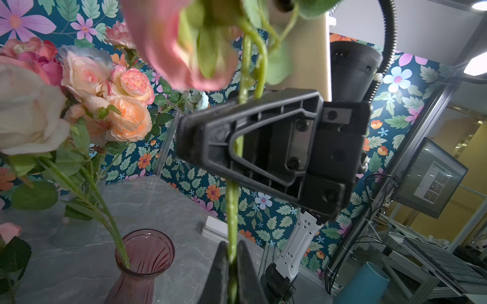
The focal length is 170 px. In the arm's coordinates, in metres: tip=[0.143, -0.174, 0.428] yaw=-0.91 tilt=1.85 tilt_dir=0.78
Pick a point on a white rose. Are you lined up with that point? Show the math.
White rose: pixel (34, 131)
Going straight down, the gripper lands: below the picture
Offset right in the picture ≈ -0.181 m
Offset up in the picture ≈ 0.059 m
Picture right, in the arm's axes = (cos(yaw), sin(yaw)) = (cos(-0.91), sin(-0.91)) = (0.614, -0.790)
Picture up, in the arm's axes = (-sin(yaw), cos(yaw)) = (0.790, 0.614)
Move = offset right × picture right + offset up × picture up = -0.181 × (0.614, -0.790) + 0.059 × (0.790, 0.614) = (-0.065, 0.179) m
Goal = tip + move = (0.143, -0.174) + (-0.065, 0.179) = (0.078, 0.005) m
Distance to move = √((-0.065)² + 0.179²) = 0.190 m
Lined up (within 0.02 m)? 0.190 ≥ 0.02, so no
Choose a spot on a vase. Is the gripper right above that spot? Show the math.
Vase: pixel (149, 246)
Going straight down, the gripper lands: below the picture
Offset right in the picture ≈ -0.098 m
Offset up in the picture ≈ 0.218 m
Picture right, in the arm's axes = (cos(yaw), sin(yaw)) = (cos(-0.91), sin(-0.91)) = (0.614, -0.790)
Picture up, in the arm's axes = (-sin(yaw), cos(yaw)) = (0.790, 0.614)
Move = offset right × picture right + offset up × picture up = -0.098 × (0.614, -0.790) + 0.218 × (0.790, 0.614) = (0.112, 0.211) m
Goal = tip + move = (0.143, -0.174) + (0.112, 0.211) = (0.255, 0.037) m
Distance to move = √(0.112² + 0.211²) = 0.239 m
Lined up (within 0.02 m)? 0.239 ≥ 0.02, so no
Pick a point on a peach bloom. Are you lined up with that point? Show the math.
Peach bloom: pixel (132, 125)
Going straight down, the gripper lands: below the picture
Offset right in the picture ≈ -0.173 m
Offset up in the picture ≈ 0.184 m
Picture right, in the arm's axes = (cos(yaw), sin(yaw)) = (cos(-0.91), sin(-0.91)) = (0.614, -0.790)
Picture up, in the arm's axes = (-sin(yaw), cos(yaw)) = (0.790, 0.614)
Move = offset right × picture right + offset up × picture up = -0.173 × (0.614, -0.790) + 0.184 × (0.790, 0.614) = (0.039, 0.250) m
Goal = tip + move = (0.143, -0.174) + (0.039, 0.250) = (0.182, 0.076) m
Distance to move = √(0.039² + 0.250²) = 0.253 m
Lined up (within 0.02 m)? 0.253 ≥ 0.02, so no
